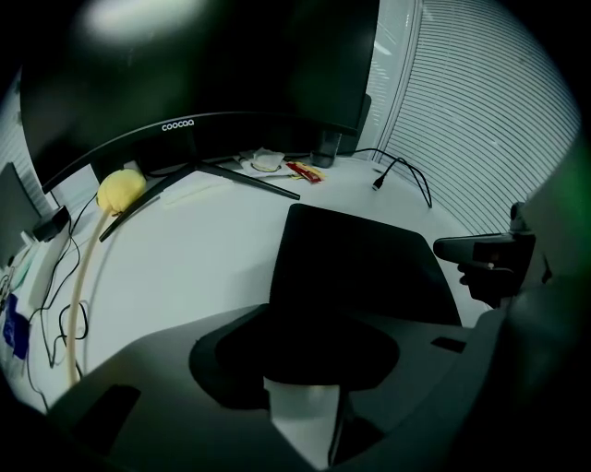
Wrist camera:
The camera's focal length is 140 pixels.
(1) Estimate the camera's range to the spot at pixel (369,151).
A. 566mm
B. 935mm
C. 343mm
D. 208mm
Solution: A
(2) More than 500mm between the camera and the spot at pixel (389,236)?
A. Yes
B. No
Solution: B
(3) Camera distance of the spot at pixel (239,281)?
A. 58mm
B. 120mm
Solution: B
